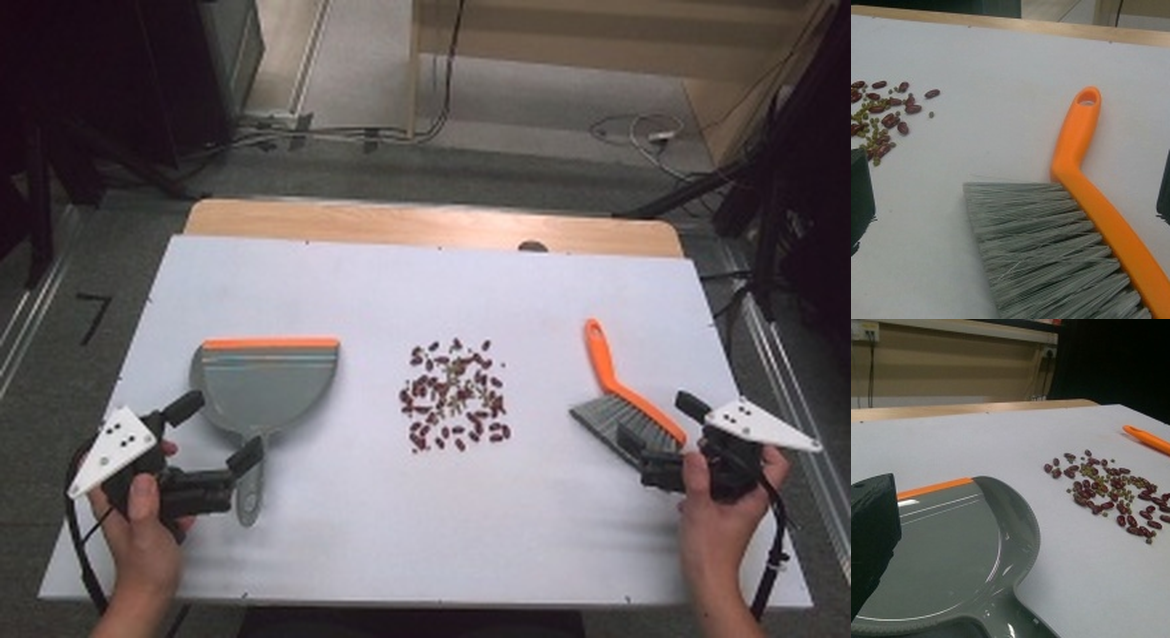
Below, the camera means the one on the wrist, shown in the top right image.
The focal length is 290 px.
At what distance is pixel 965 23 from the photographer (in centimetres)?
47.8

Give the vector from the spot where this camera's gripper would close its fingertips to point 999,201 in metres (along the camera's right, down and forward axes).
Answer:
(-0.010, 0.019, 0.067)

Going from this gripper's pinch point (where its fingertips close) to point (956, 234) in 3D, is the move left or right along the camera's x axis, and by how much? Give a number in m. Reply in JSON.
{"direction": "left", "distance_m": 0.035}

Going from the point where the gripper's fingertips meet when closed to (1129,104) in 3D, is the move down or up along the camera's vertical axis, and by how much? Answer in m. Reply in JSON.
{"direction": "up", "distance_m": 0.055}

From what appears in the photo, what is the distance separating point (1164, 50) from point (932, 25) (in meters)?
0.321

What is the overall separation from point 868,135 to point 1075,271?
0.675 ft

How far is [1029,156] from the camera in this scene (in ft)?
0.720

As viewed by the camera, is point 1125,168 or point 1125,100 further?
point 1125,100

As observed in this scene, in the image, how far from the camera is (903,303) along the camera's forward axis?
0.480ft

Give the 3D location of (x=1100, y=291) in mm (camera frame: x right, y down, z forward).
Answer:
(42, 62, 137)

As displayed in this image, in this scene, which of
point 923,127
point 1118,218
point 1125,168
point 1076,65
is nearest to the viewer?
point 1118,218

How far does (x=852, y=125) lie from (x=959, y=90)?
107 mm

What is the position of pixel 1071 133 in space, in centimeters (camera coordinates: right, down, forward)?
(4.4, -1.9, 21.4)

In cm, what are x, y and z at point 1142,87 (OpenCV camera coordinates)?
(12.4, -6.8, 27.9)

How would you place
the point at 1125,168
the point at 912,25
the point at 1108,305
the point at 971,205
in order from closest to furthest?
the point at 1108,305
the point at 971,205
the point at 1125,168
the point at 912,25

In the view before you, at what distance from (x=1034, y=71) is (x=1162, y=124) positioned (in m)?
0.140

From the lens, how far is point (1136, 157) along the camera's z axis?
0.698 feet

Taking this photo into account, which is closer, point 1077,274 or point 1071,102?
point 1077,274

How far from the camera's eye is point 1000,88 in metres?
0.292

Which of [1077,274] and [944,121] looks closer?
[1077,274]

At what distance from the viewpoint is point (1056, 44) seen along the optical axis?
360 millimetres

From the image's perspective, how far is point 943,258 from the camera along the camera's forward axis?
0.163 metres

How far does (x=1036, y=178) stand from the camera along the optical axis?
20.3cm

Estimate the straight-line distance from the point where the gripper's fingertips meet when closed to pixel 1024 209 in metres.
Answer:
0.063

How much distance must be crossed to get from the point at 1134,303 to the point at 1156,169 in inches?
3.98

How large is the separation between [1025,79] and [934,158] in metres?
0.138

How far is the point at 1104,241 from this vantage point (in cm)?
15.4
